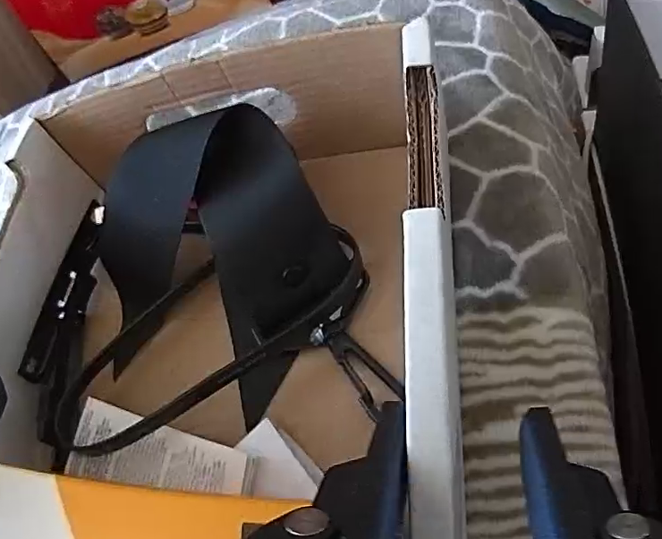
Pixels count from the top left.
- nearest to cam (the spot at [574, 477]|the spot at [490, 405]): the spot at [574, 477]
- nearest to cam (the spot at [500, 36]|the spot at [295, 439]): the spot at [295, 439]
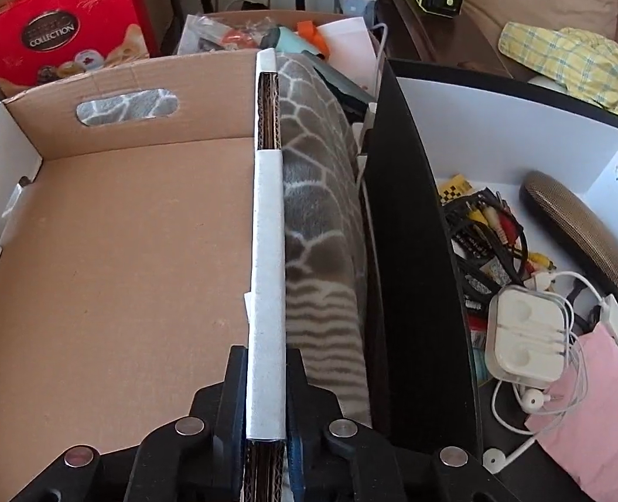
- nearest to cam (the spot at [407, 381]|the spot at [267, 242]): the spot at [267, 242]
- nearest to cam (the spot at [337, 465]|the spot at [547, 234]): the spot at [337, 465]
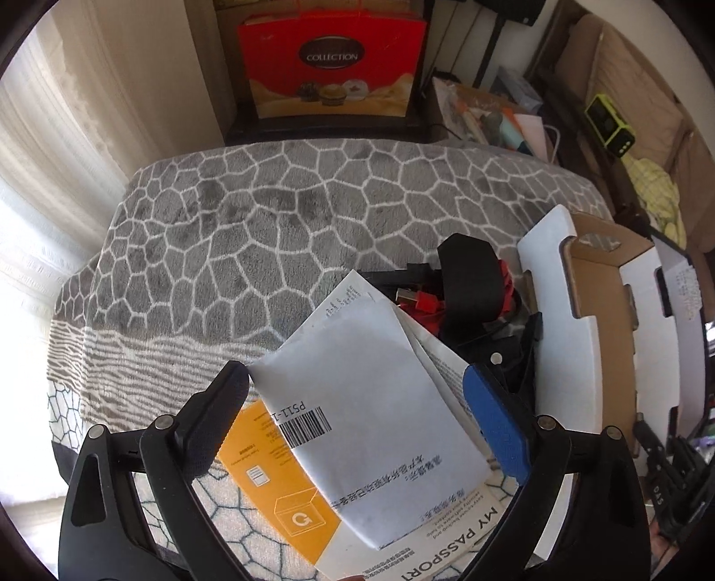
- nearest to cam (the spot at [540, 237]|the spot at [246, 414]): the spot at [246, 414]
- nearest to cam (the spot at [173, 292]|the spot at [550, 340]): the spot at [550, 340]
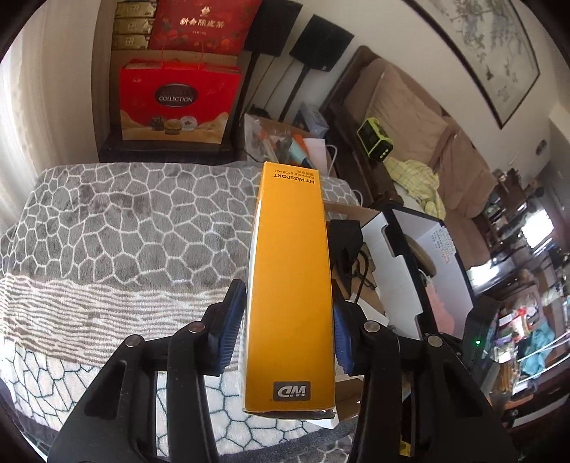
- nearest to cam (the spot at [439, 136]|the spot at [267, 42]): the spot at [267, 42]
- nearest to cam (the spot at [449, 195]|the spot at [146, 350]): the spot at [146, 350]
